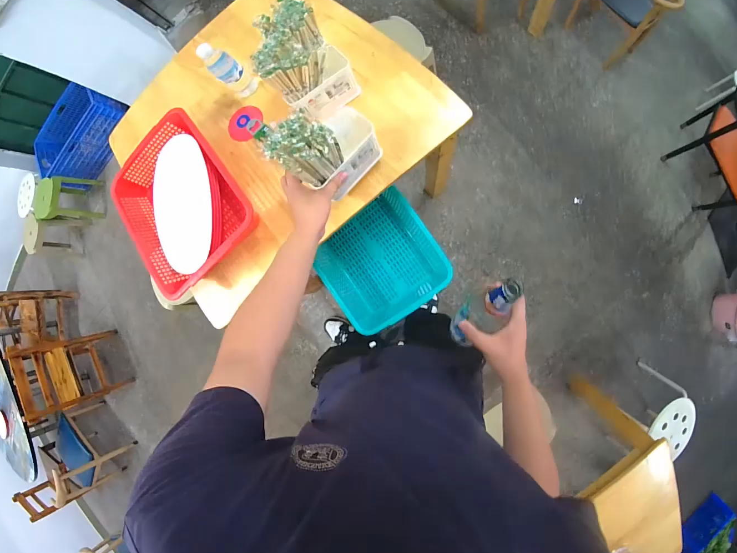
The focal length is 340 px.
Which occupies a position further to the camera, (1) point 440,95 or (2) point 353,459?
(1) point 440,95

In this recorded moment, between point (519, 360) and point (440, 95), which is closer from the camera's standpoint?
point (519, 360)

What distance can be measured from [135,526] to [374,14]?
1993 mm

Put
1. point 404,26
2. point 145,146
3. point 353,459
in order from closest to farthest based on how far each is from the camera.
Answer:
1. point 353,459
2. point 145,146
3. point 404,26

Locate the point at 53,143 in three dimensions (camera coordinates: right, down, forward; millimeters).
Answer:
(-1959, -901, 1365)

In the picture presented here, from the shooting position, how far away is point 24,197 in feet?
4.356

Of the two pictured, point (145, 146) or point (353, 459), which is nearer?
point (353, 459)

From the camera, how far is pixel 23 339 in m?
1.361

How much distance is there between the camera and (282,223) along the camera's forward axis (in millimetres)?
729

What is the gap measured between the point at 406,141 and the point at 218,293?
54.1cm

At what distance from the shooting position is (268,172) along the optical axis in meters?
0.742

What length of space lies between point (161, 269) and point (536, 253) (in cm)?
143.3

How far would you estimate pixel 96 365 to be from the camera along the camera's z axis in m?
1.561

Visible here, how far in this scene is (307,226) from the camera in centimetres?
52.4

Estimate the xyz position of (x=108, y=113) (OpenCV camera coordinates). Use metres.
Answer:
(-1.483, -1.001, 1.416)

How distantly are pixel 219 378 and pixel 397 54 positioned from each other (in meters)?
0.747

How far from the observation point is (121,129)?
2.631ft

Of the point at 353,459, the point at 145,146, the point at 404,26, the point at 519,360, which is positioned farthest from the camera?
the point at 404,26

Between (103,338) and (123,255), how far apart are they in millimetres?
587

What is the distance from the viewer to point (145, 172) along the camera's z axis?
71.5cm

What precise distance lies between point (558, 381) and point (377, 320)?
104.4 cm

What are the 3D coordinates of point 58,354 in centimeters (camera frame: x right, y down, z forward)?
(-172.1, 43.2, 130.4)

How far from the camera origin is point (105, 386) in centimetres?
166.6
